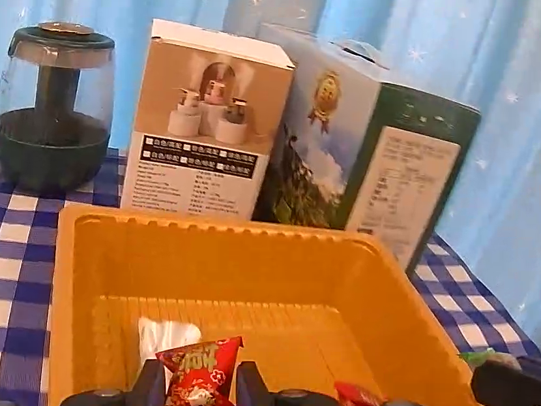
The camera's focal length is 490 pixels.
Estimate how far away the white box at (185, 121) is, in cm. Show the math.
True span ≈ 13.1 cm
Edge pixels: (136, 112), (273, 139)
Apparent span = √((273 − 136)² + (139 − 112)²) = 140 px
Depth = focal length × true span / apparent span = 490 × 13.1 / 140 = 45.9 cm
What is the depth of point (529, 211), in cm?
75.1
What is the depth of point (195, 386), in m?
0.140
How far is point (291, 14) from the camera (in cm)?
57.5
